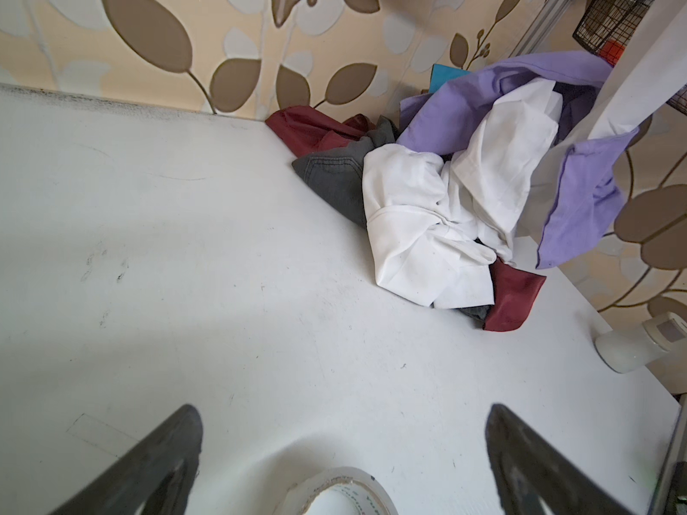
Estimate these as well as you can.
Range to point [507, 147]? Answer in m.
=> 0.329 m
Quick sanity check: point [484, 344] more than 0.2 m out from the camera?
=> Yes
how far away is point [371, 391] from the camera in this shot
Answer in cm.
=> 29.4 cm
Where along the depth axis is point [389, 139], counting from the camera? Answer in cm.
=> 47.9 cm
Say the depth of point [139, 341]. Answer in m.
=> 0.238 m
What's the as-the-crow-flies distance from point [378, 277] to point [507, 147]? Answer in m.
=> 0.207 m
